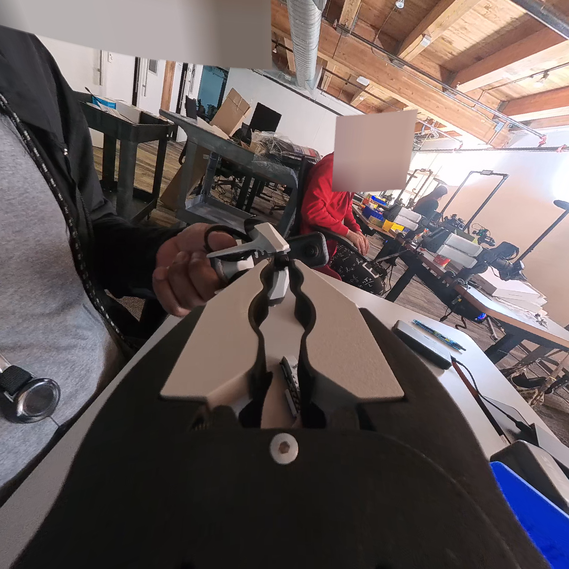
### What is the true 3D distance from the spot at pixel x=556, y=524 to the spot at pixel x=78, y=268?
~50.4 cm

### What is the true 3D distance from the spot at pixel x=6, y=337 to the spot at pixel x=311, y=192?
~125.9 cm

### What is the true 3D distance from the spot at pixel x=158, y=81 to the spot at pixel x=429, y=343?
~668.7 cm

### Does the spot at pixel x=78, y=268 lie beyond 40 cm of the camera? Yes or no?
no

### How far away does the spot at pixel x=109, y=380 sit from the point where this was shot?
~25.9 cm

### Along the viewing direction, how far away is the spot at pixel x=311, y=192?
~126.8 cm

